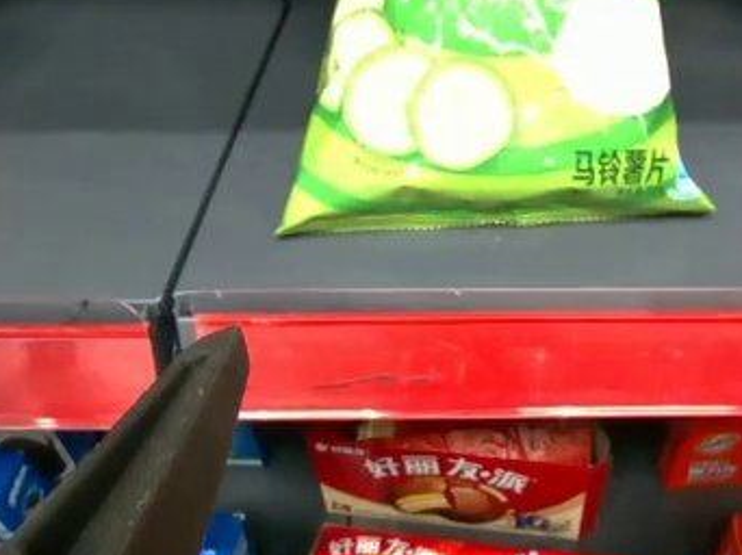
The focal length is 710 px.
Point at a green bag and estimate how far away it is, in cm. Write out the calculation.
Position in the image: (476, 94)
Edge pixels: (315, 110), (668, 96)
Apparent size = sqrt((668 - 315)^2 + (110 - 96)^2) = 353 px
Actual size ≈ 13.4 cm
Depth = focal length * actual size / apparent size = 710 * 13.4 / 353 = 27.0 cm
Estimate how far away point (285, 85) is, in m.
0.38
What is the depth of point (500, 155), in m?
0.27
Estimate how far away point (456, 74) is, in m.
0.26
